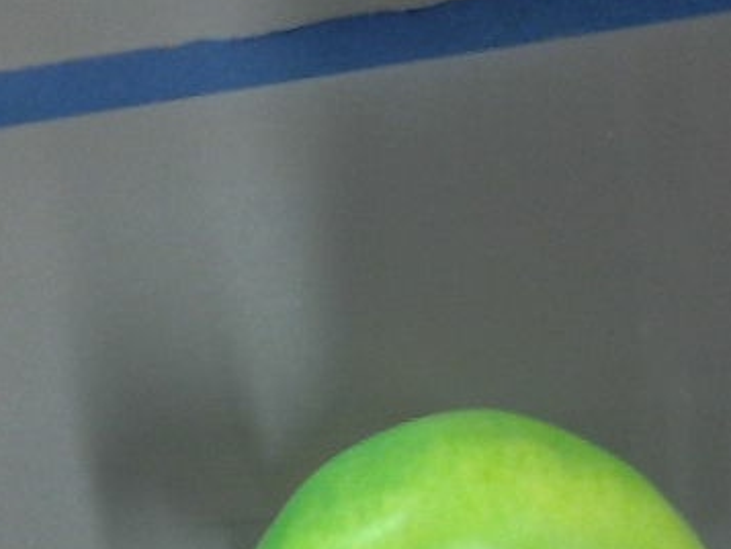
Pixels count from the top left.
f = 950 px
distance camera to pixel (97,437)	0.18 m
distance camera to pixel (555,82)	0.18 m
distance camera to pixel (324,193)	0.18 m
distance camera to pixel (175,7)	0.18 m
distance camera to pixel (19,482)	0.18 m
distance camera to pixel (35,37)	0.18 m
